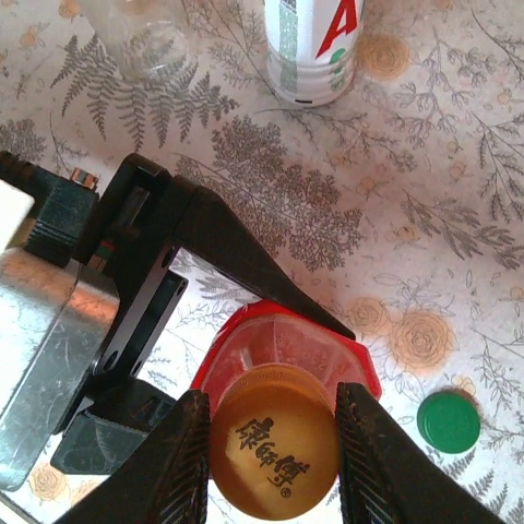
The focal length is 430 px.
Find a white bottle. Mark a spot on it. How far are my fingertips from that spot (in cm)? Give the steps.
Where the fingertips would meet: at (271, 408), depth ~ 9.6 cm
White bottle: at (312, 45), depth ~ 25.3 cm
Ahead = object depth - fingertip depth = 25.3 - 9.6 = 15.7 cm
Right of the fingertips ~ 2.8 cm
Down from the fingertips ~ -16.4 cm
Straight-line distance = sqrt(ahead**2 + right**2 + down**2) = sqrt(15.7**2 + 2.8**2 + (-16.4)**2) = 22.9 cm
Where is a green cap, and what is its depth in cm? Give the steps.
Pixel: (448, 423)
Edge pixels: (438, 391), (459, 453)
Span in the image = sqrt((459 - 438)**2 + (453 - 391)**2) = 65 px
Real span ~ 4.2 cm
Depth = focal length * real span / span in the image = 430 * 4.2 / 65 = 27.8 cm
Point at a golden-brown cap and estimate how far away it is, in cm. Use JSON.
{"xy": [275, 442], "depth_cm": 8.8}
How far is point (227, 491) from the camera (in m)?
0.089
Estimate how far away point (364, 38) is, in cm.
33.6
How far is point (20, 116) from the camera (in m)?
0.349
